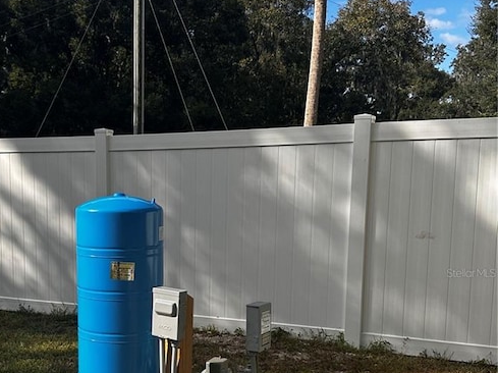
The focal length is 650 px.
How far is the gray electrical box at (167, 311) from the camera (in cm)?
298.2
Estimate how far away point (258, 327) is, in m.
3.430
